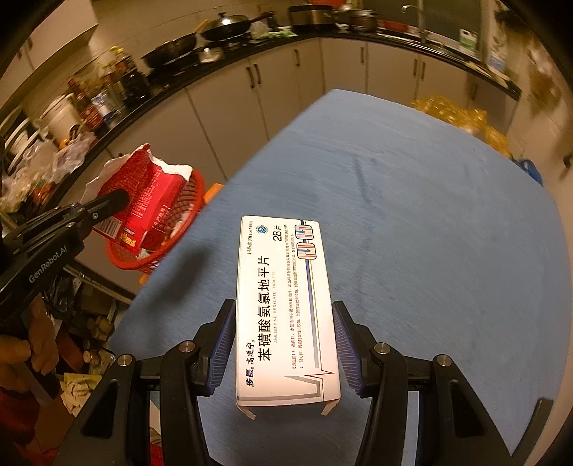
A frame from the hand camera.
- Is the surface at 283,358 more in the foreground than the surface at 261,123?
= yes
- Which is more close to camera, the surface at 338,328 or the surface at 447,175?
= surface at 338,328
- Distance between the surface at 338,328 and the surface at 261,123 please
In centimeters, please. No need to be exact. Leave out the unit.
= 125
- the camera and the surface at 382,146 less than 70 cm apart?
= yes
